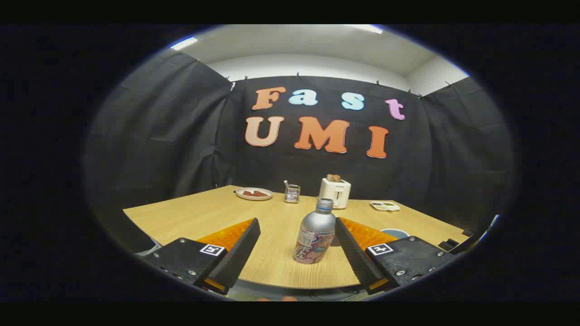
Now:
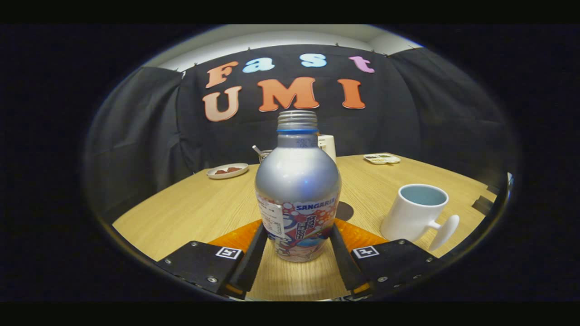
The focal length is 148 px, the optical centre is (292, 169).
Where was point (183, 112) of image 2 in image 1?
[223, 127]
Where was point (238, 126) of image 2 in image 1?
[271, 155]
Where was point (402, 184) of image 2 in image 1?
[394, 231]
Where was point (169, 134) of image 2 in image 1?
[205, 143]
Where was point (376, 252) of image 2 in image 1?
on the gripper
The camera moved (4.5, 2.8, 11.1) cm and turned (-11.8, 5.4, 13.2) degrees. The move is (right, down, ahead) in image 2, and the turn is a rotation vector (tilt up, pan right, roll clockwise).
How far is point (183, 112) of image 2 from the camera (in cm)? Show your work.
Match in image 1: (223, 127)
Lens distortion: too large to triangulate
Depth ≈ 67.9 cm
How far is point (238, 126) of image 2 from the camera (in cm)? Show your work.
Match in image 1: (271, 155)
Lens distortion: too large to triangulate
Depth ≈ 74.0 cm
